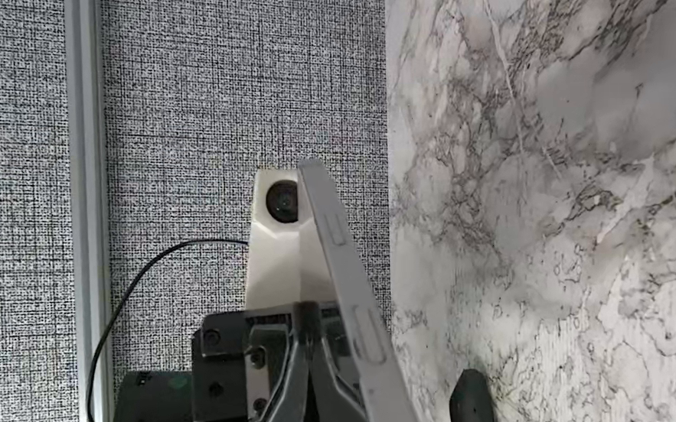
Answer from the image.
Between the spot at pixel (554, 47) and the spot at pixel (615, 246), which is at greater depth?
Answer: spot at pixel (554, 47)
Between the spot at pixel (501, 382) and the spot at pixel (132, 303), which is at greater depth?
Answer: spot at pixel (132, 303)
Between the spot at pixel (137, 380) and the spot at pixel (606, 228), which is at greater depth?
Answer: spot at pixel (137, 380)
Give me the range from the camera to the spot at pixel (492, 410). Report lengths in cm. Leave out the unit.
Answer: 33.8
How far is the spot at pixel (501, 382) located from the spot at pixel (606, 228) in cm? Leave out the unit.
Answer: 15.1
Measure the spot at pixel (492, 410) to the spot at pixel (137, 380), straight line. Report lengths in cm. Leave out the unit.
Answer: 23.2
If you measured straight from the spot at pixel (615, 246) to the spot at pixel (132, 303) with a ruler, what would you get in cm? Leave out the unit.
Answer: 66.3
